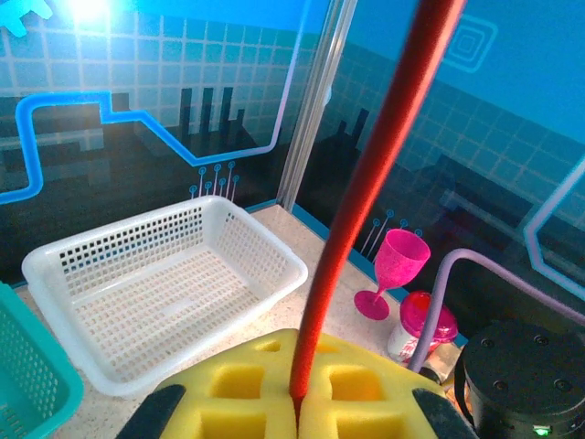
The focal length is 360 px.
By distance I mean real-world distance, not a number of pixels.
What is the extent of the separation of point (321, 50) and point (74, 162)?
513mm

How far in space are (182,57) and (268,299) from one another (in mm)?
397

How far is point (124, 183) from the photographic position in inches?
24.05

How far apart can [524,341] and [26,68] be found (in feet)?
1.860

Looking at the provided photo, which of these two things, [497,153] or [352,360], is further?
[497,153]

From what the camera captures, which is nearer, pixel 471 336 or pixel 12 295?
pixel 12 295

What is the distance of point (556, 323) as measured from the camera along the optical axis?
1.949 feet

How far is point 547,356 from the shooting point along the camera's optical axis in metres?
0.190

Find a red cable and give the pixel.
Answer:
(363, 201)

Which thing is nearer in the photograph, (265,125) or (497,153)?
(497,153)

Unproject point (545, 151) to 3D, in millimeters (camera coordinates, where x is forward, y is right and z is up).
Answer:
(543, 390, 104)

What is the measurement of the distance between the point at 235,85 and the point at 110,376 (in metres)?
0.512

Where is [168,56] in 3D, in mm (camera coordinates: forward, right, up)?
(538, -188, 248)

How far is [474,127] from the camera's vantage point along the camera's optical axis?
0.602m

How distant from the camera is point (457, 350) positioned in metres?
0.618

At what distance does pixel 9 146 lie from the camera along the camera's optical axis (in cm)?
45.9

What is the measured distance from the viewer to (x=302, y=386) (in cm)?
6.2

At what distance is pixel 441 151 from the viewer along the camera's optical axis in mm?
654
